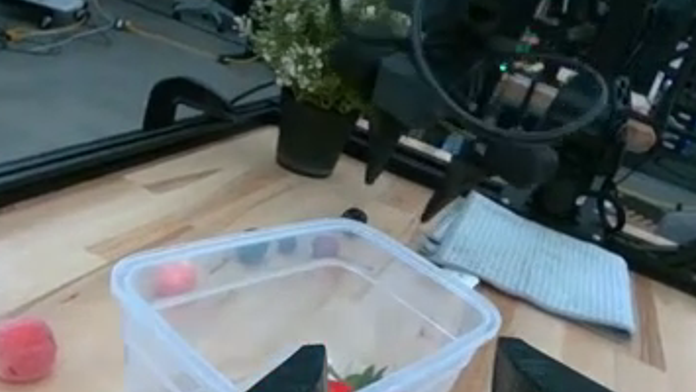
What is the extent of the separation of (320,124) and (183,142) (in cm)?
13.8

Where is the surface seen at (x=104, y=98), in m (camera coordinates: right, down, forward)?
(-1.241, -0.489, 3.295)

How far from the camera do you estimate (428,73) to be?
1.330ft

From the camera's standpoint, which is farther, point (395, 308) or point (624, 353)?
point (624, 353)

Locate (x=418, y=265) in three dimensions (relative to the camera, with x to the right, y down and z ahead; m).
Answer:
(0.040, 0.039, 0.355)

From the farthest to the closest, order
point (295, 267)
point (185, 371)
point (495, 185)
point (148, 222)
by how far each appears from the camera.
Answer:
1. point (495, 185)
2. point (148, 222)
3. point (295, 267)
4. point (185, 371)

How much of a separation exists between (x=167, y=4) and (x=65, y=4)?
54.72 inches

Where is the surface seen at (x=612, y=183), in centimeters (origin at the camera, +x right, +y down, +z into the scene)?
(29.4, -1.3, 70.7)

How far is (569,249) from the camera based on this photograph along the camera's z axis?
66.2 cm

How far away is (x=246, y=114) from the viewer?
746mm

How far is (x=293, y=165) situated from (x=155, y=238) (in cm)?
23.4

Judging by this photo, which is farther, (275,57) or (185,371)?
(275,57)

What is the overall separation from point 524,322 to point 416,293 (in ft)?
0.639

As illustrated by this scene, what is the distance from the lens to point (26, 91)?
10.039 feet

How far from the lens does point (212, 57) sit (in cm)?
466.1

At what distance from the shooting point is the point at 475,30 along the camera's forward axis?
42.9cm

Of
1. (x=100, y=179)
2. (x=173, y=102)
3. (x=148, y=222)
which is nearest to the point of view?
(x=148, y=222)

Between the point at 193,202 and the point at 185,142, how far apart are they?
0.412 ft

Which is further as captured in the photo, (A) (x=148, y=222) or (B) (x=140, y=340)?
(A) (x=148, y=222)

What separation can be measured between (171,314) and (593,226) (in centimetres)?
55.8

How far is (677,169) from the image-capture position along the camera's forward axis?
3.332 meters

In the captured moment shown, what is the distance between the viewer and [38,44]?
147.31 inches

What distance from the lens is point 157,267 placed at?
27.6 cm
